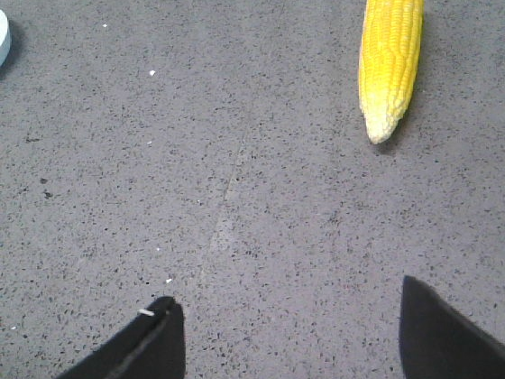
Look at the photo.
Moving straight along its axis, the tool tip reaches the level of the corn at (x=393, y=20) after 30.2 cm.
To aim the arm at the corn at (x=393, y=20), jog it 8.4 cm right and 8.4 cm up.
